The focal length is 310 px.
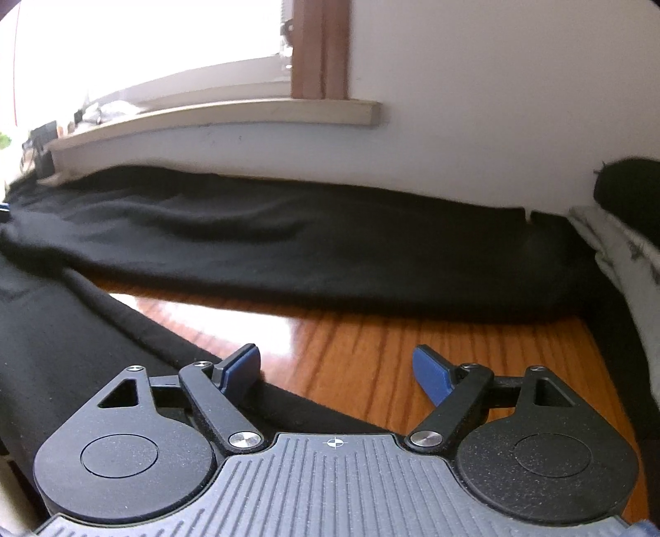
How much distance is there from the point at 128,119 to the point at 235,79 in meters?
0.196

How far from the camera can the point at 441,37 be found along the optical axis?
25.5cm

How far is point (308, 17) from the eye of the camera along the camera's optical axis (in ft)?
0.903

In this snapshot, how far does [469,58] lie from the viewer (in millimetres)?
261

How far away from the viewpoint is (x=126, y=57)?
433mm

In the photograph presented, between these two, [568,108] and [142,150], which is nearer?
[568,108]

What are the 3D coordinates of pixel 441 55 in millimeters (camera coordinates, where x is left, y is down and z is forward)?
(-121, -257, 269)

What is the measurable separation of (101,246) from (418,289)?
286 mm

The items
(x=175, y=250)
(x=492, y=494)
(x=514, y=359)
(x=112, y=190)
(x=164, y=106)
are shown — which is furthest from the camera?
(x=164, y=106)

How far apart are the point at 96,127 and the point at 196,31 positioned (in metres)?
0.264

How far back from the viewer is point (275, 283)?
210mm

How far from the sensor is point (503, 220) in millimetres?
317

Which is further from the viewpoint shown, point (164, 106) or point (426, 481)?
point (164, 106)

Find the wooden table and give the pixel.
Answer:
[413,343]

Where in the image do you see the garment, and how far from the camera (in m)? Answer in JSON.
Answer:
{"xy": [288, 252], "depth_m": 0.243}

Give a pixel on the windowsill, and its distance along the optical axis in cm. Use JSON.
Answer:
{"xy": [230, 114], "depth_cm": 34.2}

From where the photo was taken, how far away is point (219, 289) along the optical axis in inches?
8.16

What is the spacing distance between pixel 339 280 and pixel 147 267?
6.05 inches

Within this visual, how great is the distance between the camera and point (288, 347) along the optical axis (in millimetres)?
175

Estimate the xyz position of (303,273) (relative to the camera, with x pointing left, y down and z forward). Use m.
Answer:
(0.023, -0.004, 0.220)

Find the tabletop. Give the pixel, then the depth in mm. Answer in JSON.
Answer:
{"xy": [371, 343], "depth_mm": 181}
